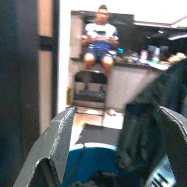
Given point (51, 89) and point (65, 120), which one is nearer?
point (65, 120)

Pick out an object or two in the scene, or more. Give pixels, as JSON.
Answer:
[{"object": "person", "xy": [99, 35]}]

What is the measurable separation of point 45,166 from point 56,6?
1.083 meters

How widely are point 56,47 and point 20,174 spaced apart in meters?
1.061

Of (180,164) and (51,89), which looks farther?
(51,89)

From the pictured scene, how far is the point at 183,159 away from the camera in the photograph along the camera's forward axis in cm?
7.4

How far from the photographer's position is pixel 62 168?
81 mm

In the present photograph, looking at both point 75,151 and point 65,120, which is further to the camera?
point 75,151

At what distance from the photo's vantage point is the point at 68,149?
94 mm

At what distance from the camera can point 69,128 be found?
0.310 ft

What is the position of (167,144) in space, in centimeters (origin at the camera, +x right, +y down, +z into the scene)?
(4.3, 2.9, 9.0)

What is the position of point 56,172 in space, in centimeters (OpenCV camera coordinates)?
(-1.7, 3.7, 7.4)

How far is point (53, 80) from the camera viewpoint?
1.083m

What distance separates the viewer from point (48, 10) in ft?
3.039

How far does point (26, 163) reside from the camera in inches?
2.60

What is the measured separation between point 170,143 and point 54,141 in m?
0.062

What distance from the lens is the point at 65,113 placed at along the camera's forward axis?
0.100m

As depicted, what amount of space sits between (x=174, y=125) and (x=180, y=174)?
0.024m
